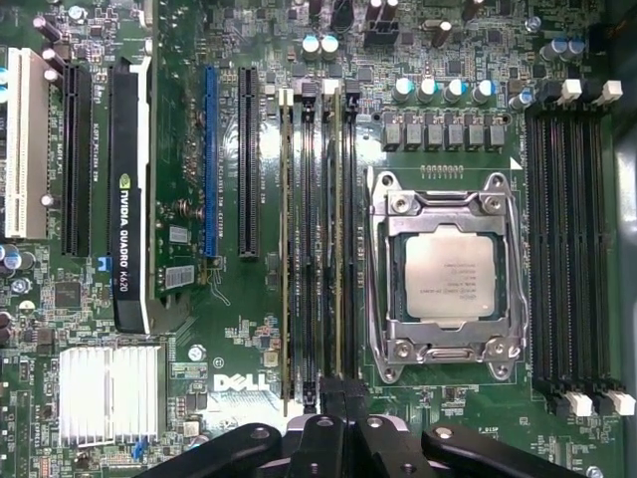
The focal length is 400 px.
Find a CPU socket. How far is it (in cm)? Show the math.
Pixel: (448, 270)
Edges: (443, 191), (448, 362)
Span in the image = √((448 - 443)² + (362 - 191)²) = 171 px
Real span ≈ 8.3 cm
Distance from the camera = focal length · real span / span in the image = 400 · 8.3 / 171 = 19.4 cm
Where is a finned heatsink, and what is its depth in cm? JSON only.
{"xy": [107, 393], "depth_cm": 17.6}
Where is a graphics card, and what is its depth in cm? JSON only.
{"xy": [130, 199], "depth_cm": 12.1}
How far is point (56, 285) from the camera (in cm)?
18.6
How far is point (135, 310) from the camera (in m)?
0.121
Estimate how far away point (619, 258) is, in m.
0.198
